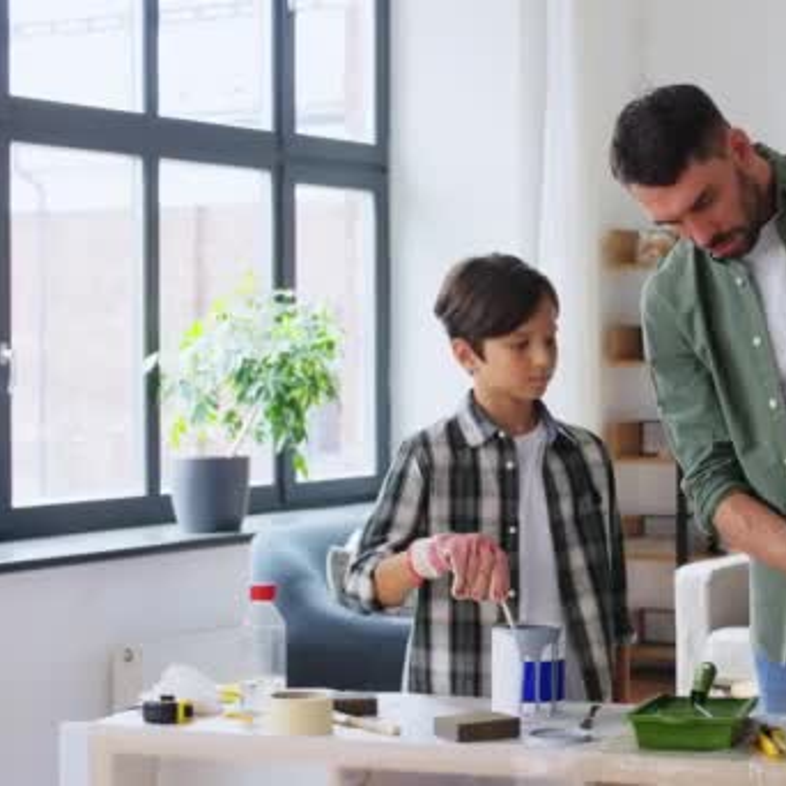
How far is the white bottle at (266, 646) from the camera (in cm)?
285.9
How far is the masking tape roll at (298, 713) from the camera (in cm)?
255.3
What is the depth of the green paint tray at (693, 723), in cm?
238.5
